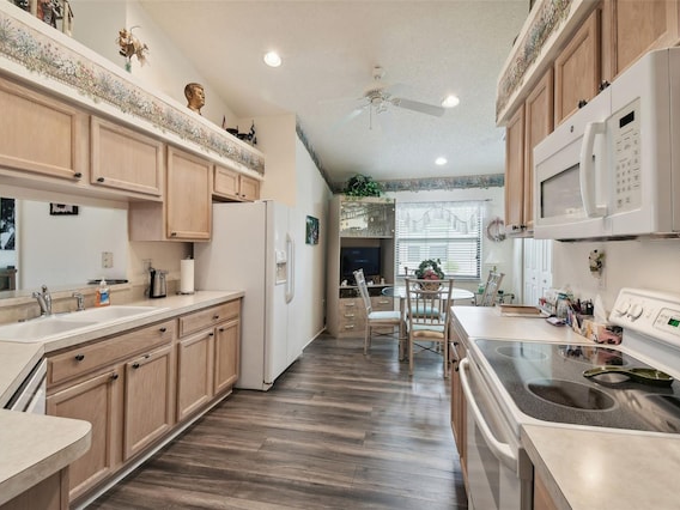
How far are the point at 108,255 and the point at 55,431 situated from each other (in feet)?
7.11

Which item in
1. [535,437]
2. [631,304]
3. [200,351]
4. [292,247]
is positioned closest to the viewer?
[535,437]

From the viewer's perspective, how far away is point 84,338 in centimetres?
156

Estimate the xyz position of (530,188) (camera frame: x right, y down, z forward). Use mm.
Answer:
(1024, -357, 1760)

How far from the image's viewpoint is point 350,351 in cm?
427

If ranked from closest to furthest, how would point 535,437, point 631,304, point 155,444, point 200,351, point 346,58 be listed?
1. point 535,437
2. point 631,304
3. point 155,444
4. point 200,351
5. point 346,58

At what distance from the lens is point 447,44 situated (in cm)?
280

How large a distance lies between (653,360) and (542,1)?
1.54 metres

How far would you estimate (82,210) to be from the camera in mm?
2329

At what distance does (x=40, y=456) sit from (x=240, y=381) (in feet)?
8.69

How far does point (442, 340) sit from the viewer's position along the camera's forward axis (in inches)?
142

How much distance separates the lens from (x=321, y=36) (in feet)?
9.11

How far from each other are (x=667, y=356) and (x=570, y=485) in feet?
2.79

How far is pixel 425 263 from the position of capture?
13.6ft

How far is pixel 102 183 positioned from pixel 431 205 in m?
4.64

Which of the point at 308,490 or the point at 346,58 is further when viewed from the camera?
the point at 346,58

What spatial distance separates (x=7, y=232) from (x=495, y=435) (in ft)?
8.80

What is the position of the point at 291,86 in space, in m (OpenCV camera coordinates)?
(-0.50, -1.74, 3.42)

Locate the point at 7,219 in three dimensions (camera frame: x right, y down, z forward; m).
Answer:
(-1.95, -0.21, 1.96)

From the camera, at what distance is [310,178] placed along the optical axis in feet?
14.7

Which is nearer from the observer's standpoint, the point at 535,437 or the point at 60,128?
the point at 535,437

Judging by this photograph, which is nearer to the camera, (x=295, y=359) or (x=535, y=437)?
(x=535, y=437)

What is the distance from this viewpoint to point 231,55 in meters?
3.07
